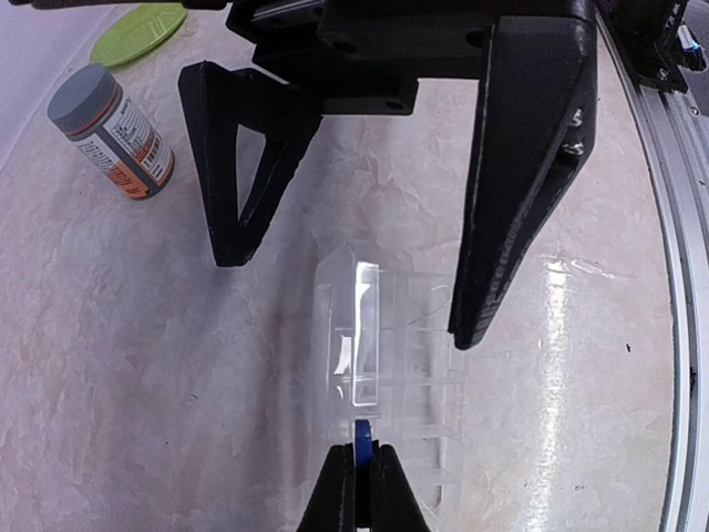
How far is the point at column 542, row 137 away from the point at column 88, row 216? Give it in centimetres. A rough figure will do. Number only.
35
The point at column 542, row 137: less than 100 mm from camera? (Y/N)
Y
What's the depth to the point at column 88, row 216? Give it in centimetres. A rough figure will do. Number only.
29
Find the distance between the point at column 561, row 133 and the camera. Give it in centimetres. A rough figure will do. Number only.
7
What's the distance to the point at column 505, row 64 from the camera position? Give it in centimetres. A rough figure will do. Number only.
7
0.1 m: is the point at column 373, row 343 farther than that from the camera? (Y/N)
Y
